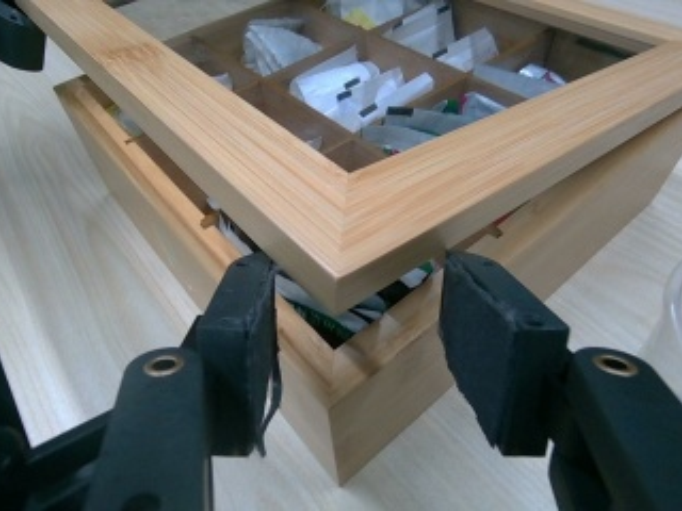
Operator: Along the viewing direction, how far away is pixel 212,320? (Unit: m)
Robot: 0.070 m.
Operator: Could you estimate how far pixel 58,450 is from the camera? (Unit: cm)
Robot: It's 5.9 cm away.
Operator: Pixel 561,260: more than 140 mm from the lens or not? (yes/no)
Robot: yes
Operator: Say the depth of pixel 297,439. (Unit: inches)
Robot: Depth: 7.3 in.
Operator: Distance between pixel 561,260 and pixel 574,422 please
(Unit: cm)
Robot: Estimated: 14.4 cm.
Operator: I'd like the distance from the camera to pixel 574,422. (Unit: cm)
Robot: Maybe 6.8 cm.
